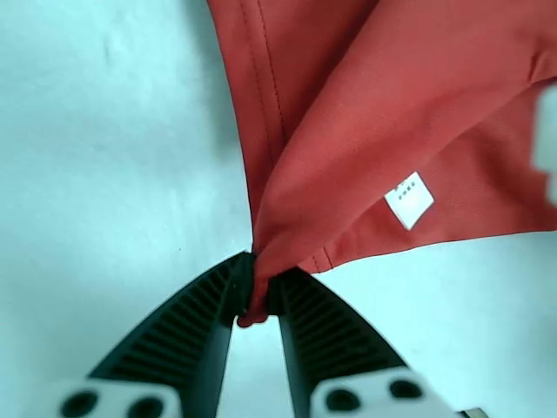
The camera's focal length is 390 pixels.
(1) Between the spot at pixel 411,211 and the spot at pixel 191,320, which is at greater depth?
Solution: The spot at pixel 411,211
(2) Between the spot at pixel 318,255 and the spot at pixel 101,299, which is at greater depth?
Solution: The spot at pixel 101,299
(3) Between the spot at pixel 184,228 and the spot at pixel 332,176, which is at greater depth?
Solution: The spot at pixel 184,228
